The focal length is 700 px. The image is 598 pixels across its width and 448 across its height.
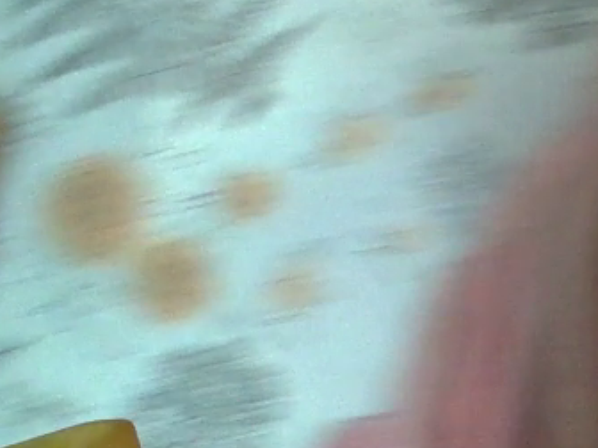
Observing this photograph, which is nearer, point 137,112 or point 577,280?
point 577,280

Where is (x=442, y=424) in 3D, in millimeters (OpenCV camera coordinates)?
(46, 64, 222)

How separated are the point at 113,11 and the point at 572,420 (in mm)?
226

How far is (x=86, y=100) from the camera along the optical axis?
27.5 cm

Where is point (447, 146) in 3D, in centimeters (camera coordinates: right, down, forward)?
(5.2, -2.7, 24.0)

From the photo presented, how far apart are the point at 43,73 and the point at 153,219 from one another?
7.7cm

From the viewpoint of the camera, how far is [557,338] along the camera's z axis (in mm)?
218

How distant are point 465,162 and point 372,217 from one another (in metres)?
0.04

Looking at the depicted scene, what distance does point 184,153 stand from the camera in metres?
0.26

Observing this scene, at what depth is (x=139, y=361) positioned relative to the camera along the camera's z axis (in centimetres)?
25.0

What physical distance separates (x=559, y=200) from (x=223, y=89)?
0.13m

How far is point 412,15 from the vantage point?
0.25 metres

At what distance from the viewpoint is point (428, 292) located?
232 millimetres

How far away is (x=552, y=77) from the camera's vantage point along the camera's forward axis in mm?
236

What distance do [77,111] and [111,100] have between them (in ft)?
0.04

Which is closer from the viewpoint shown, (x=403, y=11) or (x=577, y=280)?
(x=577, y=280)

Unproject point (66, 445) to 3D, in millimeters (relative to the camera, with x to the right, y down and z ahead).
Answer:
(-27, 26, 88)

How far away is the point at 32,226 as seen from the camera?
0.27 m

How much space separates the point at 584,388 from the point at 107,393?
159mm

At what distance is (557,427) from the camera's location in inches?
8.34
